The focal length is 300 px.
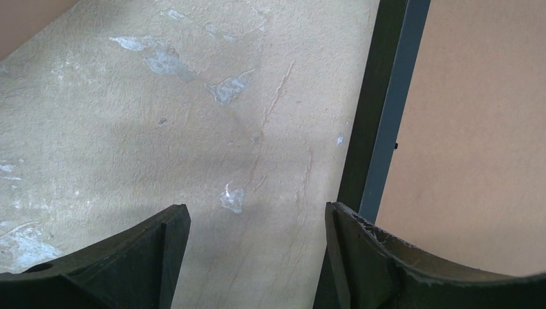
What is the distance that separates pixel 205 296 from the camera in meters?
0.202

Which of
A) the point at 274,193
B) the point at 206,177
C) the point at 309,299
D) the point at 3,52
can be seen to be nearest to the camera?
the point at 3,52

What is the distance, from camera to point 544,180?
11.93 inches

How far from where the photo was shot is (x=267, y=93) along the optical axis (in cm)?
18.2

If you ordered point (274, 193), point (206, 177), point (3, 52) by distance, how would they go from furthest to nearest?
point (274, 193)
point (206, 177)
point (3, 52)

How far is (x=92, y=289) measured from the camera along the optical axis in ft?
0.227

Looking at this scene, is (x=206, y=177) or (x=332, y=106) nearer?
(x=206, y=177)

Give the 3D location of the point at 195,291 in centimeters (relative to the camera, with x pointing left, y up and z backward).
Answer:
(5.2, -9.2, -19.8)

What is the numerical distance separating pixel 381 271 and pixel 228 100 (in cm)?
12.6

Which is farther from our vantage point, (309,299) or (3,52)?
(309,299)

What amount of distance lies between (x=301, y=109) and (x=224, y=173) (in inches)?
2.52

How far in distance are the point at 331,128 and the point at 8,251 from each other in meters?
0.197

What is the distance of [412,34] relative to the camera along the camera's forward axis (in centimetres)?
18.1

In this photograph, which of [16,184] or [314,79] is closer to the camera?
[16,184]

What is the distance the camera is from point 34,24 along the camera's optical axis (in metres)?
0.131

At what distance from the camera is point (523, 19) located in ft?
0.758

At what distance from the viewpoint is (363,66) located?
0.204 meters

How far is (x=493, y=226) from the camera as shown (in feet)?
0.948

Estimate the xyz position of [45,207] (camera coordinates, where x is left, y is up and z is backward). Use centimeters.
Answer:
(11.8, -2.7, -15.1)

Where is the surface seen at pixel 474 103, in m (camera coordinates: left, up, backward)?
(-0.159, 0.040, -0.233)

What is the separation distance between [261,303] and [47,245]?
145mm

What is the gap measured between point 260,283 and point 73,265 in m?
0.165

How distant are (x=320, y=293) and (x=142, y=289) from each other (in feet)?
0.578
